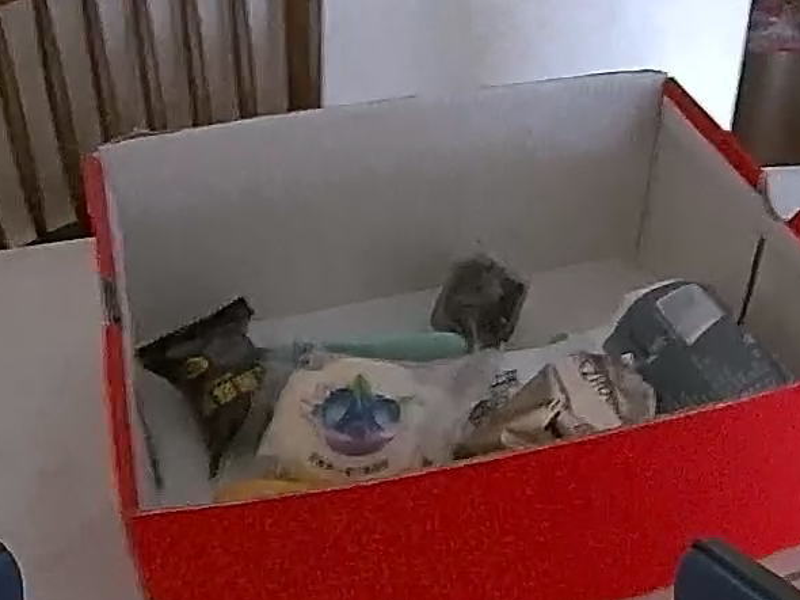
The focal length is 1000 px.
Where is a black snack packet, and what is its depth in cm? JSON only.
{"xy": [484, 300], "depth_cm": 45.5}
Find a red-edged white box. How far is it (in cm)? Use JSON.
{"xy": [598, 190], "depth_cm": 50.5}
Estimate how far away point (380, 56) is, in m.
1.210
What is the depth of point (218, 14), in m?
1.093
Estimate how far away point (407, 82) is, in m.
1.237
